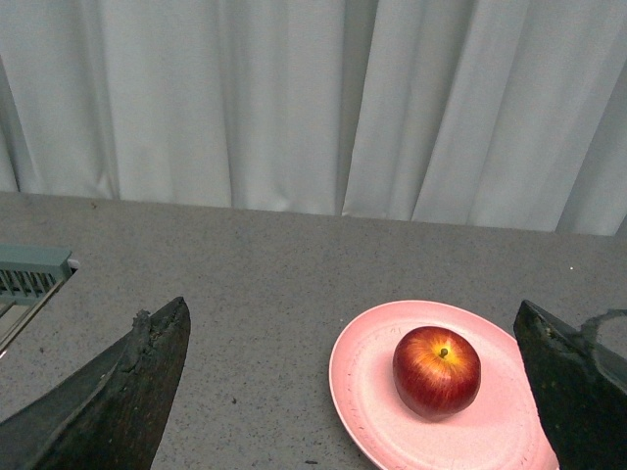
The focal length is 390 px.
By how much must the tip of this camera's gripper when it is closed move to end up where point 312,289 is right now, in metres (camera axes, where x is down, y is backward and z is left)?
(0.048, -0.439, 0.011)

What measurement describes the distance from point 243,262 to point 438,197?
0.354 metres

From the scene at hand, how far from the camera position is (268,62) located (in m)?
0.582

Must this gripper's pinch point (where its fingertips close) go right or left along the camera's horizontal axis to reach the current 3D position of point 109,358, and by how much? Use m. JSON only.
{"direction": "left", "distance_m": 0.049}

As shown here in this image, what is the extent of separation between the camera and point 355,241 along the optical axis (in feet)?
2.135

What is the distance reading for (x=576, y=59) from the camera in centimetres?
55.9

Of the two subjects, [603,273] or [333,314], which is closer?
[333,314]

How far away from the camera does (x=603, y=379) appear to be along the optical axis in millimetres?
71

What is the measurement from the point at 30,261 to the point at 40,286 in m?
0.042

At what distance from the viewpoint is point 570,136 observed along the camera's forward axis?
0.620 m

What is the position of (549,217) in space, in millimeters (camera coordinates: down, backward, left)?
(-42, -709, -432)

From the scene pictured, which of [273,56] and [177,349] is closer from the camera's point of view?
[177,349]

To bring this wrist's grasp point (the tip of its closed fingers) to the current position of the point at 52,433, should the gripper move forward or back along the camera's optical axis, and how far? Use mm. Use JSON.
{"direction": "back", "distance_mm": 43}

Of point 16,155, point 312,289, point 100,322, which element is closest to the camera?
point 100,322

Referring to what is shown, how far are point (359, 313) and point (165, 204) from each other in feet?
1.389

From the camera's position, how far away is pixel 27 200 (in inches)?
27.50

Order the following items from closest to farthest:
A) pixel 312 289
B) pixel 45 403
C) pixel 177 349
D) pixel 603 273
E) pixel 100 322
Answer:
pixel 45 403, pixel 177 349, pixel 100 322, pixel 312 289, pixel 603 273

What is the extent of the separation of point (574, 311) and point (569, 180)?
0.253 m

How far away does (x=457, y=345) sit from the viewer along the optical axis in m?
0.365

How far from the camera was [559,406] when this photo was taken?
0.083 meters

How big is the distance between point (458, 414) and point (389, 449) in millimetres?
85

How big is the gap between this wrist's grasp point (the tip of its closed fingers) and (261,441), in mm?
307

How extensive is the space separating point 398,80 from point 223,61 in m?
0.263

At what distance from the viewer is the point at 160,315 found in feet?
0.286

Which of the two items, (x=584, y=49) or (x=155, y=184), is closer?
(x=584, y=49)

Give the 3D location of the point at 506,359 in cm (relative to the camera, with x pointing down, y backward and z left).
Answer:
(13.4, -43.7, -21.8)

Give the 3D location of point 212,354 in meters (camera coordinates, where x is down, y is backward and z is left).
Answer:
(0.127, -0.434, 0.112)
